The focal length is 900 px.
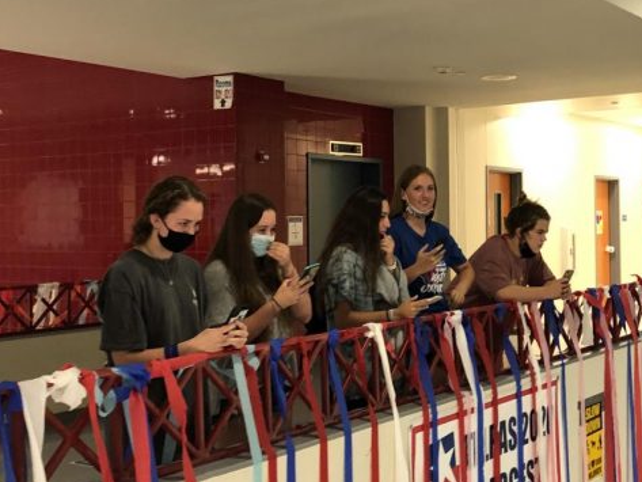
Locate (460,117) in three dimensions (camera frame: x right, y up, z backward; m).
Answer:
(1.36, 1.20, -8.61)

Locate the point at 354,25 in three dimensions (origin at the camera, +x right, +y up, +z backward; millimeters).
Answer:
(193, 1208, -5016)

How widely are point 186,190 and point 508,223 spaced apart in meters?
1.96

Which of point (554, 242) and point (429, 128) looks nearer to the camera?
point (429, 128)

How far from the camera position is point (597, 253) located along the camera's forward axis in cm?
1145

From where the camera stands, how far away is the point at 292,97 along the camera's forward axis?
7347mm

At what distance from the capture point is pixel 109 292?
114 inches

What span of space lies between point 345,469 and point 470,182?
20.7 ft

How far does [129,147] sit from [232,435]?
4.70 meters

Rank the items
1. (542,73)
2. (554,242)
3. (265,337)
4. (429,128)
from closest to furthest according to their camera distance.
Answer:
(265,337)
(542,73)
(429,128)
(554,242)

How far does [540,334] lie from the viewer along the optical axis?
12.3 feet

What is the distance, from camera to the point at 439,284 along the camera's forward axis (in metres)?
4.19

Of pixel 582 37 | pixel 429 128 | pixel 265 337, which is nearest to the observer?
pixel 265 337

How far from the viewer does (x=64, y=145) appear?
764 cm

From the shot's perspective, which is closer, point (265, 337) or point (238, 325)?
point (238, 325)

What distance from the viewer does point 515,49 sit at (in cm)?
567

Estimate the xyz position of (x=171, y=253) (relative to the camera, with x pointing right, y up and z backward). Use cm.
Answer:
(-51, -4, -319)

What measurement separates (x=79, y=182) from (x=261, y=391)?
4992 millimetres

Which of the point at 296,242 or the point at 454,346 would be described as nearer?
the point at 454,346

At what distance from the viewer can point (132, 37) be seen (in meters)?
5.35

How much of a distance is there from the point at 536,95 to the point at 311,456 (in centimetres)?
569

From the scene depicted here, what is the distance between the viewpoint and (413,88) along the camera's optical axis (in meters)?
7.33

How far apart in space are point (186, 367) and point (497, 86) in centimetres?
545
